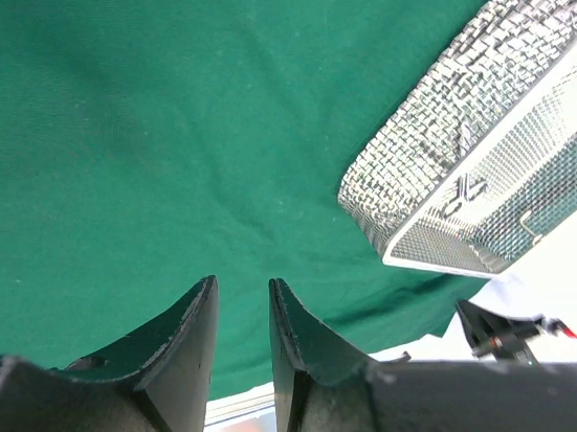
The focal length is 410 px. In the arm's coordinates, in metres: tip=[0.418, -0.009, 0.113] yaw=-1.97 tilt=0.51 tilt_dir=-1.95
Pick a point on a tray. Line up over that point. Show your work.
Tray: pixel (470, 181)
Going straight down, the gripper lands at: (152, 133)
Offset right in the image: about 0.317 m
Offset up in the image: about -0.173 m
Image right, in the arm's axes = (cos(yaw), sin(yaw)) = (cos(-1.97), sin(-1.97)) = (-0.389, -0.921)
Image up, in the arm's axes = (-sin(yaw), cos(yaw)) = (0.921, -0.389)
Move = offset right * image right + offset up * image up = 0.317 * (-0.389, -0.921) + (-0.173) * (0.921, -0.389) = (-0.283, -0.225) m
Goal = tip + move = (0.418, -0.009) + (-0.283, -0.225) = (0.135, -0.234) m
Length of the move = sqrt((-0.283)^2 + (-0.225)^2) = 0.362 m
Lined up before moving (within 0.02 m)? 0.362 >= 0.02, so no
